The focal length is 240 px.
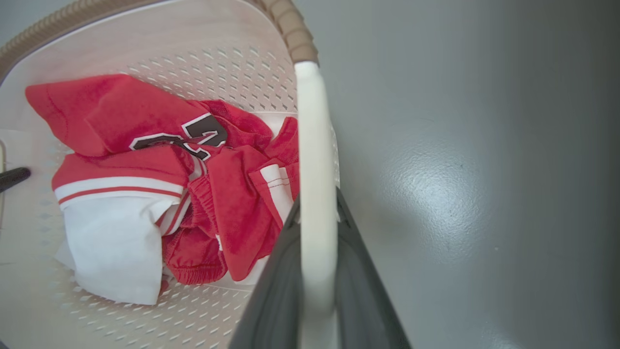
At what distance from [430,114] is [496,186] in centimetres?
7.5

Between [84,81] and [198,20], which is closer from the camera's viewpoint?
[198,20]

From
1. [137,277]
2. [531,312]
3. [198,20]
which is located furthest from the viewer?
[137,277]

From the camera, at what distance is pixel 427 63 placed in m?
0.200

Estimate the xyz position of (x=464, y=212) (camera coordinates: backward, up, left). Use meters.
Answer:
(-0.185, -0.030, -0.122)

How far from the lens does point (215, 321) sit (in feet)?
0.649

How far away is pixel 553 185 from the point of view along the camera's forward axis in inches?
6.50

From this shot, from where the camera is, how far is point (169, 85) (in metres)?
0.197

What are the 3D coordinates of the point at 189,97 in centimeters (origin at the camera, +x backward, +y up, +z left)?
(-21.4, 7.0, 11.0)

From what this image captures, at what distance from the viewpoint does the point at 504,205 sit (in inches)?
6.90

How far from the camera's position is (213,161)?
190 mm

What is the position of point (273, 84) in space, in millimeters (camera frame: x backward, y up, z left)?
(-180, 69, 28)

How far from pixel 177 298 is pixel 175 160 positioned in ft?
0.433

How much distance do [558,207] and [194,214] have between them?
11.14 inches

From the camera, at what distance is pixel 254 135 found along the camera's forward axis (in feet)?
0.718

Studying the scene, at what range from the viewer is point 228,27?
13.1cm

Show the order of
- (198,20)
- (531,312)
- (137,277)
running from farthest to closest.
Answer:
(137,277), (531,312), (198,20)

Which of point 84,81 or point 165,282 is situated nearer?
point 84,81

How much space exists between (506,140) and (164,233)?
0.290 meters

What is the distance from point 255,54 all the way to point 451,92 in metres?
0.157

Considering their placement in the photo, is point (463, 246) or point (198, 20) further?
point (463, 246)

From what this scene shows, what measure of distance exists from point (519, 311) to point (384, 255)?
0.344ft

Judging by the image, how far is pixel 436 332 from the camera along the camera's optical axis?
18.7 cm
